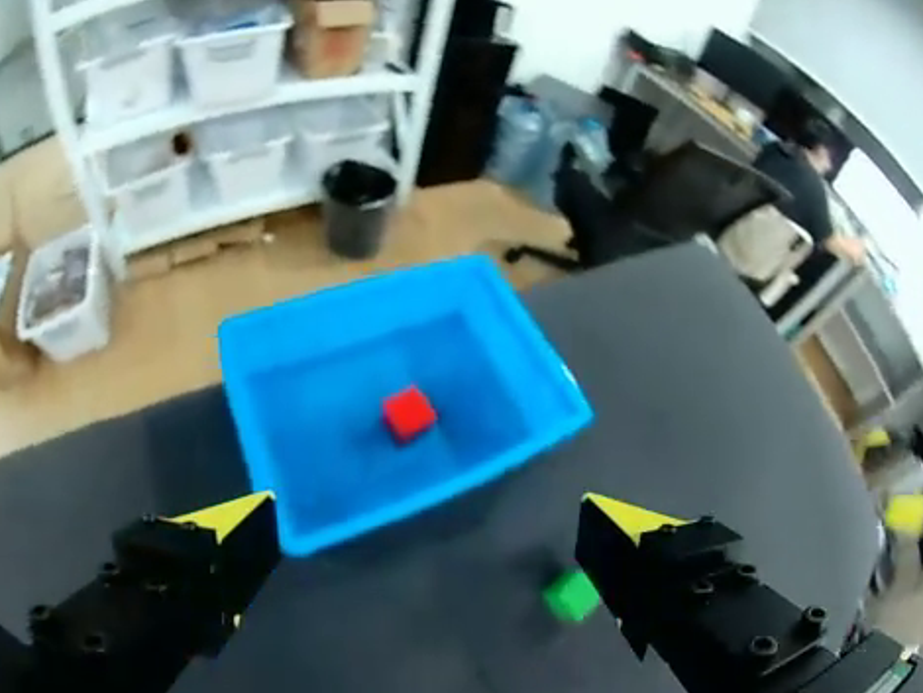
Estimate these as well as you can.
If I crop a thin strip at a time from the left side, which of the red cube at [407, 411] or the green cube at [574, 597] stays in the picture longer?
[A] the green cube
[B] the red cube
A
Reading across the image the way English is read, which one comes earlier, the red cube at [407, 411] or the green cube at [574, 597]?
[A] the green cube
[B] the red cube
B
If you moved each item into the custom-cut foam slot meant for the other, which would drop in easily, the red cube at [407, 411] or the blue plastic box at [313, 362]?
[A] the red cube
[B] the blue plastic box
A
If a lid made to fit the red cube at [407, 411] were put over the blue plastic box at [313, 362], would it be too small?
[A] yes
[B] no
A
